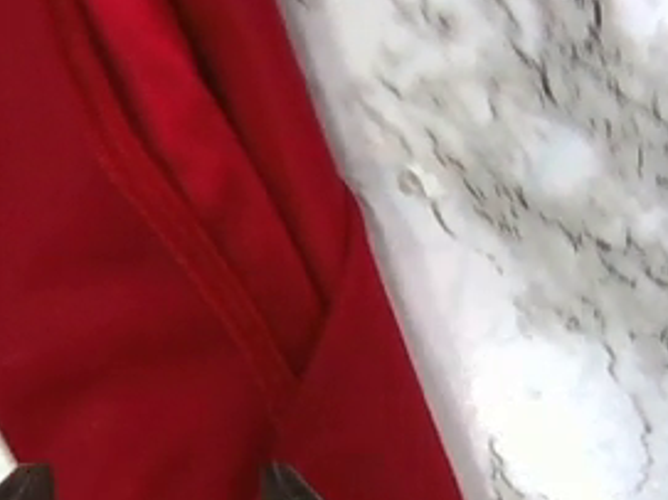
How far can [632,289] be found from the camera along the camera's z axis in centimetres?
16.8

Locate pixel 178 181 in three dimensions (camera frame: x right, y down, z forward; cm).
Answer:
(-2.6, -1.1, 16.2)

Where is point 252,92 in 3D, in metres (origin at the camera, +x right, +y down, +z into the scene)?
(-0.013, -0.025, 0.157)

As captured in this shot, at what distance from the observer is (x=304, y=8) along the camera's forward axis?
162 millimetres

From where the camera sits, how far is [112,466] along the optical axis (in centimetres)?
18.4

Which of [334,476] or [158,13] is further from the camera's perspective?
[334,476]

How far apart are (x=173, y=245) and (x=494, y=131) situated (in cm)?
5.5

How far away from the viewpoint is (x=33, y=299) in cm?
17.3

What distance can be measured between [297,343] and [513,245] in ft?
0.131

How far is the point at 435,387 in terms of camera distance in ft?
0.590

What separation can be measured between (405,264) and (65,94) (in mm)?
65

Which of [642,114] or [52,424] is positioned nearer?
[642,114]

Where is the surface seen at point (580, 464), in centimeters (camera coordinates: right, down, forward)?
(4.4, 3.9, 18.0)

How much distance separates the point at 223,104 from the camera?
0.160 meters

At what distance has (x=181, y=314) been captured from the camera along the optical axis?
17.1 centimetres

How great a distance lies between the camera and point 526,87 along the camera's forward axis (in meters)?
0.161

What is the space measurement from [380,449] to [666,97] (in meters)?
0.073

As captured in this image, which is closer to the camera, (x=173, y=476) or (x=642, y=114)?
(x=642, y=114)

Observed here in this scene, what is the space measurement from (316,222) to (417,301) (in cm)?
2.5

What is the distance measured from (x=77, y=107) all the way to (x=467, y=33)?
6.3 cm

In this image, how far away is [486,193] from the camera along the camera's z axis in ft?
0.547
